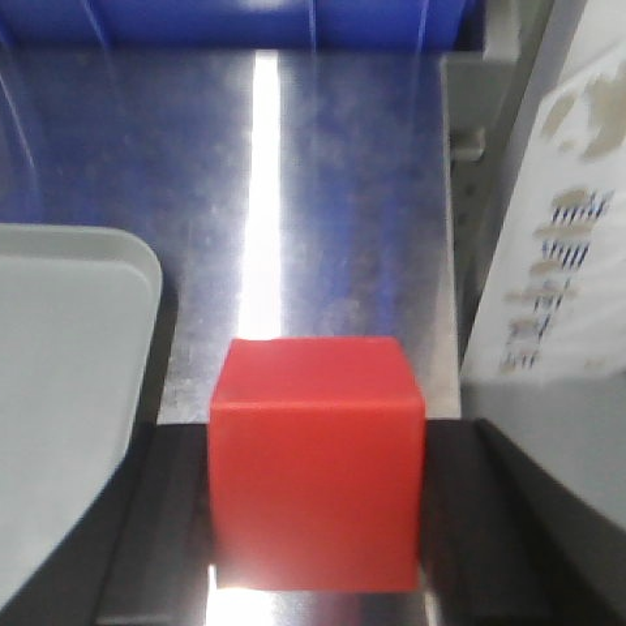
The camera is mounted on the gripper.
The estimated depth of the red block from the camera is 3.9 in.
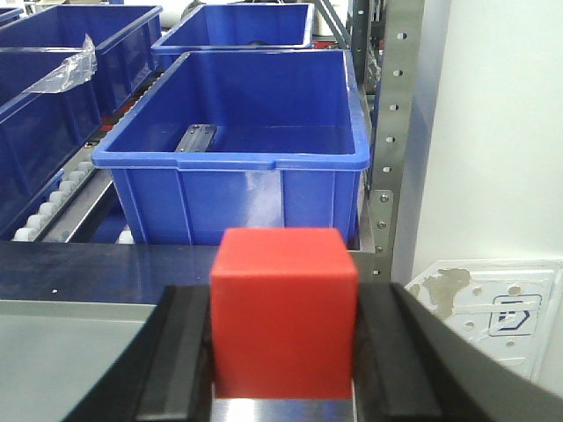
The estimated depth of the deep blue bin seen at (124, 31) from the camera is 41.4 in.
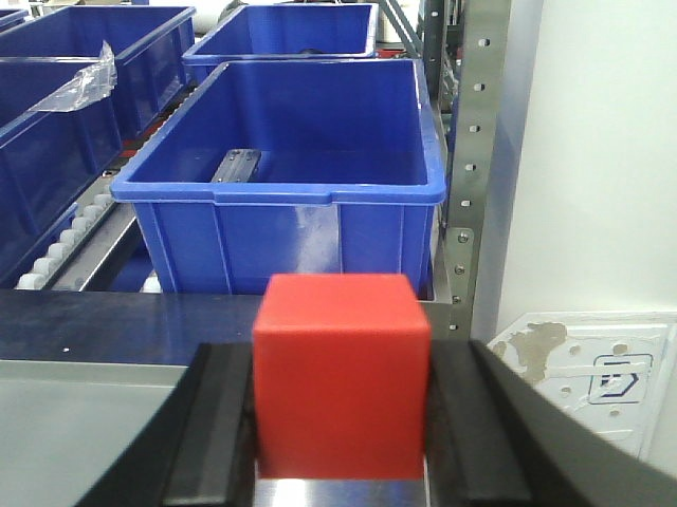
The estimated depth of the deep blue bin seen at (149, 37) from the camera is 41.3 in.
